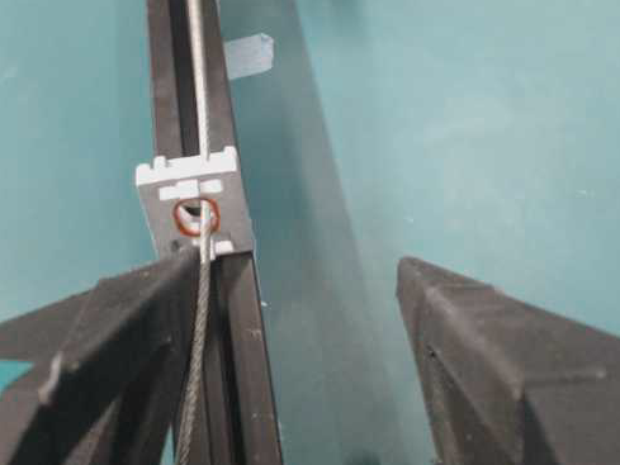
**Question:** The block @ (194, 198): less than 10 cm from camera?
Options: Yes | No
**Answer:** No

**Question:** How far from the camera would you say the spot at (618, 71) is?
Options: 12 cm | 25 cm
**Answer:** 25 cm

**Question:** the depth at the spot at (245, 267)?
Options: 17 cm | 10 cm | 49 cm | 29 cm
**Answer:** 17 cm

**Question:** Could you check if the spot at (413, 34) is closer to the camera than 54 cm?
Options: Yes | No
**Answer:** Yes

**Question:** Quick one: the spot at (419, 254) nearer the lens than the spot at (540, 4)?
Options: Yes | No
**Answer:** Yes

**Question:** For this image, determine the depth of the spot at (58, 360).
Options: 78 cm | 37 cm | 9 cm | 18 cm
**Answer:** 9 cm

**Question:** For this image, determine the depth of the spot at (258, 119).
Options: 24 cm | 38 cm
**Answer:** 24 cm

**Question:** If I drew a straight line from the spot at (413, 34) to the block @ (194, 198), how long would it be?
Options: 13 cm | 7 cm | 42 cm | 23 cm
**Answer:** 13 cm

